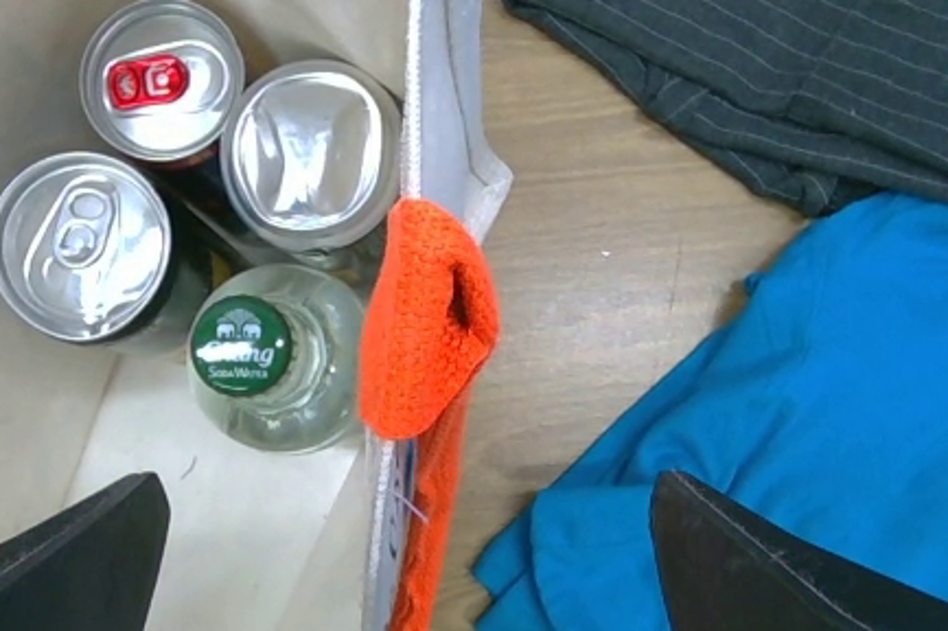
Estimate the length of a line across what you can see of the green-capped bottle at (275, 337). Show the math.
Physical size ~ 5.9 cm
Edges: (267, 450), (280, 267)
Size in pixels = sqrt((280 - 267)**2 + (450 - 267)**2) = 183 px
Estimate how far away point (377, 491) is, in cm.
14.1
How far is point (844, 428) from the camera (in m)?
0.364
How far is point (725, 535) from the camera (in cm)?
11.1
